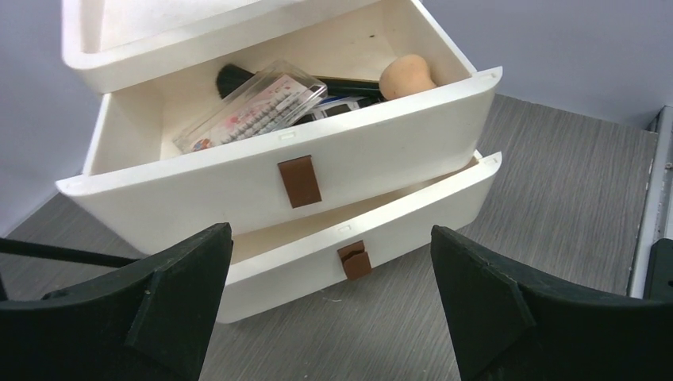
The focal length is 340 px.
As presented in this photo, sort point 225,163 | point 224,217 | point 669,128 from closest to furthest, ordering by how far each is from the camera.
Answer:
point 225,163 < point 224,217 < point 669,128

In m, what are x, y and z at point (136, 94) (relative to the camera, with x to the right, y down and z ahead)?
(-0.161, -0.079, 0.274)

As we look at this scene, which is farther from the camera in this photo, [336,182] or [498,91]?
[498,91]

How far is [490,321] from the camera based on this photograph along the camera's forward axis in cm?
9.3

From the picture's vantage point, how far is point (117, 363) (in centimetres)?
7.2

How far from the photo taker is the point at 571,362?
0.206 feet

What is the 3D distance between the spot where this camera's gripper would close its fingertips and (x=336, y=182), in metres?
0.078

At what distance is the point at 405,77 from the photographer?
23.6 cm

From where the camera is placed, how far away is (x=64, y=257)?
334 millimetres

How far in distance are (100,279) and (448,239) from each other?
10.9 centimetres

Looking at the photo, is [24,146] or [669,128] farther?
[24,146]

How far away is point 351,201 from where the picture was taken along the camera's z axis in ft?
0.803

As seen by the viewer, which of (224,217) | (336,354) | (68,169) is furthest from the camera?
(68,169)

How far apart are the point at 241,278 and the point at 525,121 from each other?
42.9 cm

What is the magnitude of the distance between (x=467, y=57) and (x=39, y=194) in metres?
0.697

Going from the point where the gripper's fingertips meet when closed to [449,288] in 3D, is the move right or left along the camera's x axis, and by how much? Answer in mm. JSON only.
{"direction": "right", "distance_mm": 44}

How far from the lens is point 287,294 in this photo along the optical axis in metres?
0.283

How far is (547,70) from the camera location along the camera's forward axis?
48.6 centimetres

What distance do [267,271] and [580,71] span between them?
0.497 meters

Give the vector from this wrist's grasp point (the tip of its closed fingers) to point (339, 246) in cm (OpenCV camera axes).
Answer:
(0.5, 2.1, 10.1)

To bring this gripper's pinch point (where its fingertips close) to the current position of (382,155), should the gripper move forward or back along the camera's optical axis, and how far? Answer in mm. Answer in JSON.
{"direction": "forward", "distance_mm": 67}

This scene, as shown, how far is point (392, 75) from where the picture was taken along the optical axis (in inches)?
9.45

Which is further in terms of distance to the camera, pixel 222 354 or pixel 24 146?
pixel 24 146

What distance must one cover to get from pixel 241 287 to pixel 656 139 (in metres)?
0.515

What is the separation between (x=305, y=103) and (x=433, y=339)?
248mm

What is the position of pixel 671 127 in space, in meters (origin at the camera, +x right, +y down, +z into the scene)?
(0.421, -0.082, 0.426)

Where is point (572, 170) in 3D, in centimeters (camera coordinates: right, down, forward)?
(28.7, -2.7, 41.2)
